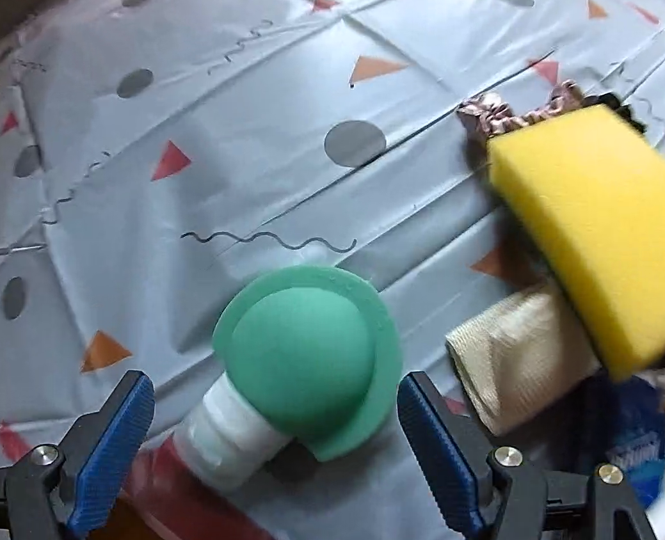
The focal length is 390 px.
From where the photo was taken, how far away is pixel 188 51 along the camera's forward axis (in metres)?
0.24

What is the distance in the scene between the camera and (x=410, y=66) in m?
0.20

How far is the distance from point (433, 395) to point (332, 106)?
0.520 ft

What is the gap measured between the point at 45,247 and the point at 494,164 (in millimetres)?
244

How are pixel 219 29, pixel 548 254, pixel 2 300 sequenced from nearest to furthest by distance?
pixel 548 254 < pixel 2 300 < pixel 219 29

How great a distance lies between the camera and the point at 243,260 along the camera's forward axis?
17.3 centimetres

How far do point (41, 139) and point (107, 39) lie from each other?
0.344 ft

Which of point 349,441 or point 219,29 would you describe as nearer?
point 349,441

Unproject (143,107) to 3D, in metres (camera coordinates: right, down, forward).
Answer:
(-0.122, -0.109, 0.223)

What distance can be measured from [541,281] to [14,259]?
288mm

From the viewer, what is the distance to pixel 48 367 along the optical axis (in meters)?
0.17

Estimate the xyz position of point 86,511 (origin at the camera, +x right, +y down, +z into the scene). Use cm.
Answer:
(-4.7, 4.9, 5.6)

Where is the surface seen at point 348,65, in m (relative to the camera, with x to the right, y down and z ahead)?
(0.013, -0.120, 0.209)

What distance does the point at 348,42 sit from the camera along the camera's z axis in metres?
0.22

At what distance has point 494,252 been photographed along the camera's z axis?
164mm

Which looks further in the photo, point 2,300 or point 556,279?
point 2,300

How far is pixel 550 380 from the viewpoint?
11.8 cm

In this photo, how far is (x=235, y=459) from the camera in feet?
0.40

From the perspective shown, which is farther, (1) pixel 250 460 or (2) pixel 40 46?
(2) pixel 40 46

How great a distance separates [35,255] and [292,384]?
18.7 centimetres

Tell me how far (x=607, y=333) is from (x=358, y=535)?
116 mm

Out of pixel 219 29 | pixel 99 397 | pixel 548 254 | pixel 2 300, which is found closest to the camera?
pixel 548 254

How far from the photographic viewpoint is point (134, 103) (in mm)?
227
